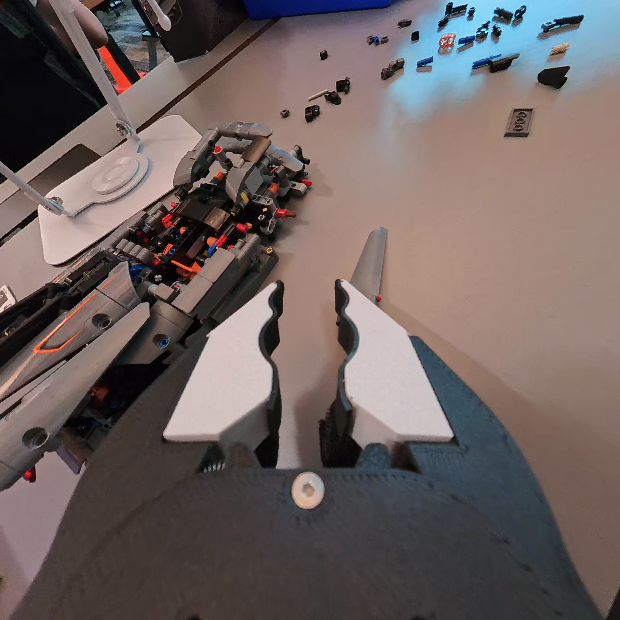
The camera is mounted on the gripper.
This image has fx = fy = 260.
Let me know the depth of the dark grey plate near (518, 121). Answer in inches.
8.4 in
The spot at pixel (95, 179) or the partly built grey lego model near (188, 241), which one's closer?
the partly built grey lego model near (188, 241)
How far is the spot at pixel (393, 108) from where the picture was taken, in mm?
264 mm
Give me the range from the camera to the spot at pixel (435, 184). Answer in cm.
20.9 cm
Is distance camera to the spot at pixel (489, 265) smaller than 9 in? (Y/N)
Y
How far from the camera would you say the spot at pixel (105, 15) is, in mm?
3895 mm
